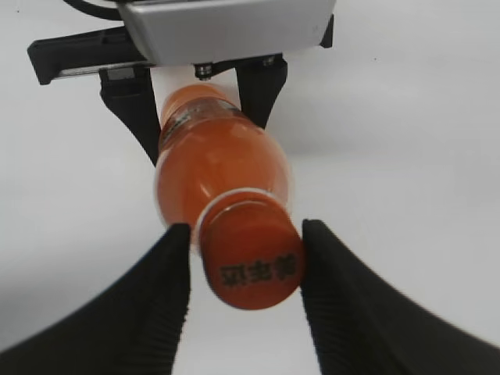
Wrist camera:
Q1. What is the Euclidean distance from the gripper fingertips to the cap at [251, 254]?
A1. 2.4 centimetres

